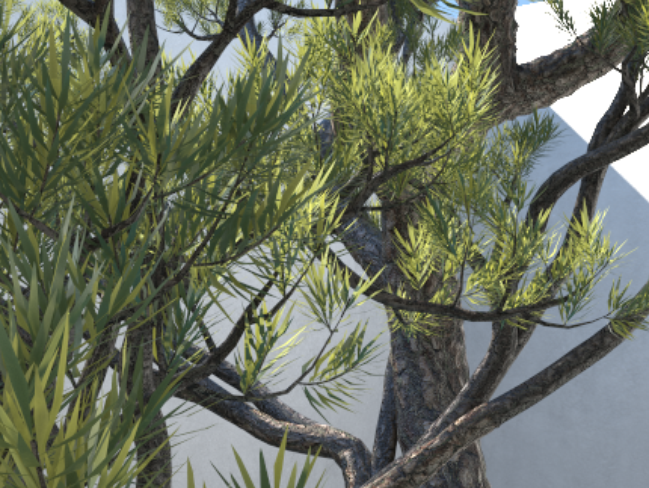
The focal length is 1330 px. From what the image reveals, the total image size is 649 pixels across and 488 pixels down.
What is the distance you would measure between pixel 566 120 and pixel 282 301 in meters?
5.45

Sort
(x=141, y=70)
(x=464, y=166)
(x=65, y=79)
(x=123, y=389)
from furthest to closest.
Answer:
(x=464, y=166) → (x=141, y=70) → (x=65, y=79) → (x=123, y=389)

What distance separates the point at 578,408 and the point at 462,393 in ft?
14.0

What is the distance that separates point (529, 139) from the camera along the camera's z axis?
1449mm

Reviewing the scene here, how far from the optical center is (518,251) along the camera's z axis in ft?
3.10

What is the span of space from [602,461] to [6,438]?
5.50m

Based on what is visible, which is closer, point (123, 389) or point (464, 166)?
point (123, 389)

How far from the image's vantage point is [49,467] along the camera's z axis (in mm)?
245

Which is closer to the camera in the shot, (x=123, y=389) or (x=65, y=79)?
(x=123, y=389)

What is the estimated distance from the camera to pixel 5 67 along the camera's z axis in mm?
544

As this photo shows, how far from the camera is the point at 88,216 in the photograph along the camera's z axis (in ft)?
1.51

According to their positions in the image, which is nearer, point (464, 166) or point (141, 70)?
point (141, 70)

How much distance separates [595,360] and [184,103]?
3.26 feet

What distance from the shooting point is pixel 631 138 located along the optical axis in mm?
1427

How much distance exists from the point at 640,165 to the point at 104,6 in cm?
526

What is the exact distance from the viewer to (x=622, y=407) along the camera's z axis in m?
5.51

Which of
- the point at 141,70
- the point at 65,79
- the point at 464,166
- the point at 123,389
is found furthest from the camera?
the point at 464,166

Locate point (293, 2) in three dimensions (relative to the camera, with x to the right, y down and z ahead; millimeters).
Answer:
(-131, -1001, 5748)

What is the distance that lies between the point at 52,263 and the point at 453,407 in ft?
4.01

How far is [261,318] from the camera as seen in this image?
60cm

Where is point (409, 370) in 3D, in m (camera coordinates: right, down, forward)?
(0.13, 0.20, 2.06)

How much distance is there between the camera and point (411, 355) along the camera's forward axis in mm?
2062

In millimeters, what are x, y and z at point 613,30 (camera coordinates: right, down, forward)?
(315, -229, 1498)
